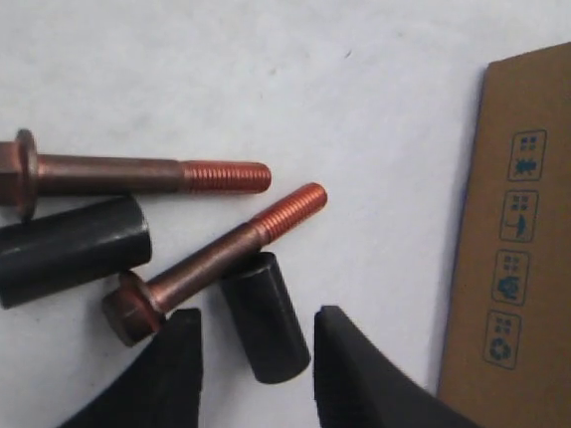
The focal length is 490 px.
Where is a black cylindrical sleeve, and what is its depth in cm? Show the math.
Position in the image: (265, 316)
Opposite edges: (243, 261), (286, 380)
Span in the image = √((286 - 243)² + (380 - 261)²) = 127 px
Real span ≈ 3.5 cm
Depth = focal length · real span / span in the image = 490 · 3.5 / 127 = 13.5 cm
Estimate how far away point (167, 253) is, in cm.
13.3
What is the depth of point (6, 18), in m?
0.112
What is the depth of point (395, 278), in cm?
17.3
